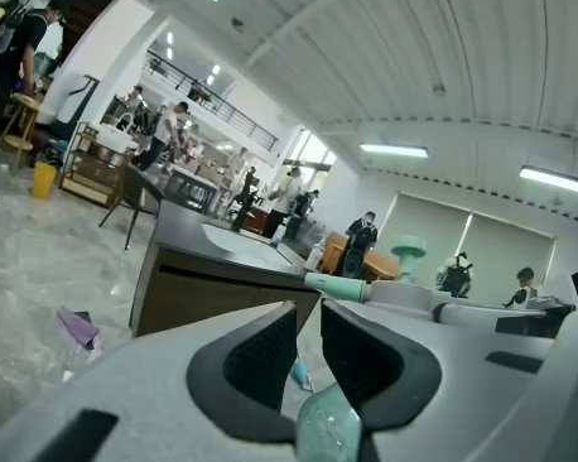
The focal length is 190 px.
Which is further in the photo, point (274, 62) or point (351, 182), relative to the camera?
point (351, 182)

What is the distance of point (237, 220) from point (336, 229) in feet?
14.141

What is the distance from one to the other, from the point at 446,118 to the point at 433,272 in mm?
3009

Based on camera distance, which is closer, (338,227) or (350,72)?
(350,72)

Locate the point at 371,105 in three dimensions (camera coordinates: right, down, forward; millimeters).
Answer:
(1237, -1877, 2338)

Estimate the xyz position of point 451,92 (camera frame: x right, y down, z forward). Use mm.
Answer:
(1773, -1472, 1333)

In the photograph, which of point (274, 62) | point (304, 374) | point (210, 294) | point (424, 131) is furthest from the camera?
point (274, 62)

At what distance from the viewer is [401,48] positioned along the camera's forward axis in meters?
1.192

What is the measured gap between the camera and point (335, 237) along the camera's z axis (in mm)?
4634

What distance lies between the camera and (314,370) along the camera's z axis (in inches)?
53.62

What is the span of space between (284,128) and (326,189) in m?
2.280

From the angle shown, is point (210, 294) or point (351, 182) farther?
point (351, 182)

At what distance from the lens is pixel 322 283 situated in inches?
7.68

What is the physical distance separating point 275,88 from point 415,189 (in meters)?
3.680

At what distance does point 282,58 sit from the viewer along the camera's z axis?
7.136ft

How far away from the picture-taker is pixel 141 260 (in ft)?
5.132

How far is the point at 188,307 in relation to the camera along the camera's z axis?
0.601 metres

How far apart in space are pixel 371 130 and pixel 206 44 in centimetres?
303.7

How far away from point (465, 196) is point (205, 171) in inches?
196.73

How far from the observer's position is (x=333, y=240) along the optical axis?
4.636 m

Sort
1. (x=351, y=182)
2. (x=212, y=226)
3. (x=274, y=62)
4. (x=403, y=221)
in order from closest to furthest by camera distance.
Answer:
(x=212, y=226) → (x=274, y=62) → (x=403, y=221) → (x=351, y=182)

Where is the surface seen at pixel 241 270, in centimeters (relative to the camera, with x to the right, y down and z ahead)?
(-16.4, 13.9, 65.7)

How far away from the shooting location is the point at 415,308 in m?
0.136
